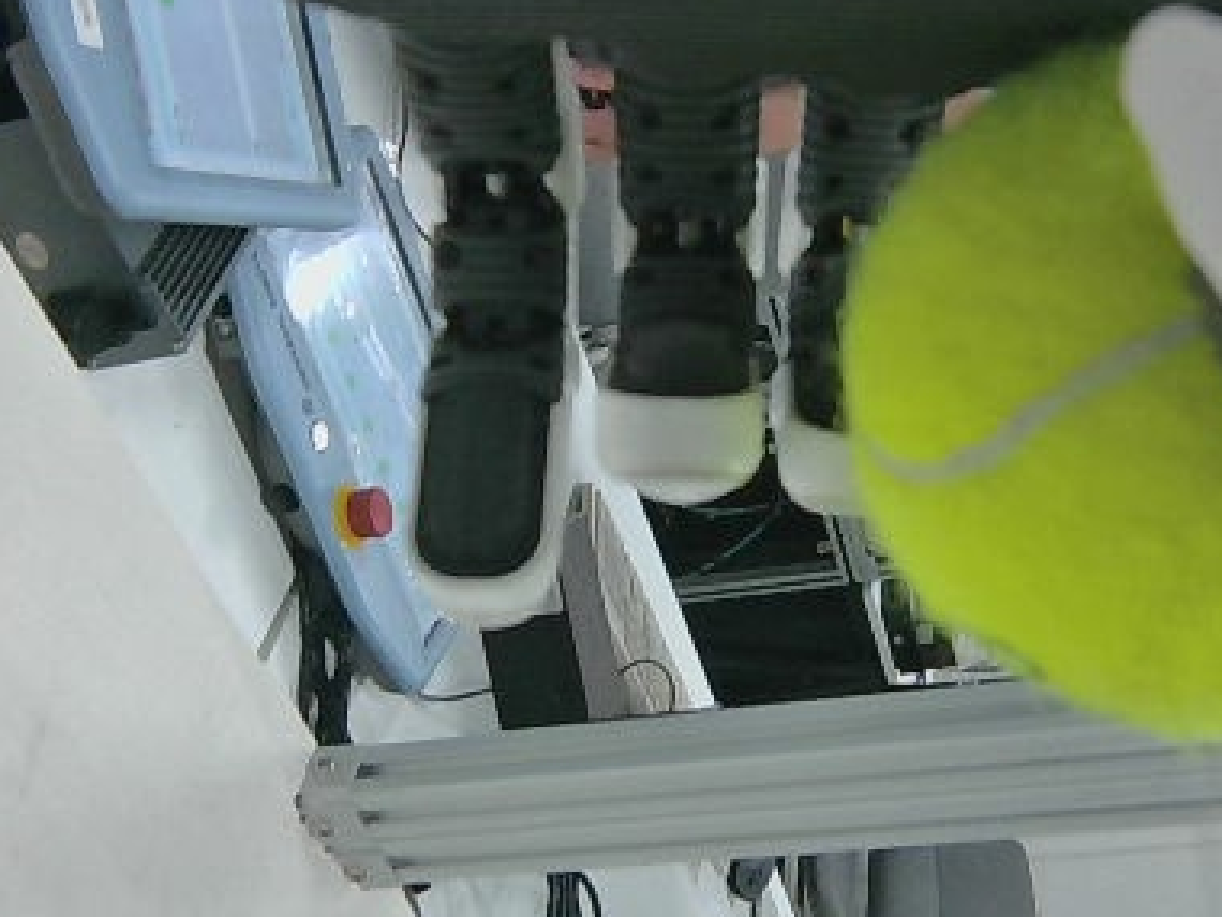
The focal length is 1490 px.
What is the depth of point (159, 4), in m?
0.598
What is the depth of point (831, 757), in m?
0.570
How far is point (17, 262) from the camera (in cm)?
60.8
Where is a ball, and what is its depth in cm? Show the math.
Position in the image: (1069, 484)
Edge pixels: (932, 145), (1185, 737)
Size in the image = √((1185 - 932)² + (737 - 145)²) = 644 px
Real size ≈ 4.8 cm
Distance = focal length · real size / size in the image = 1490 · 4.8 / 644 = 11.1 cm
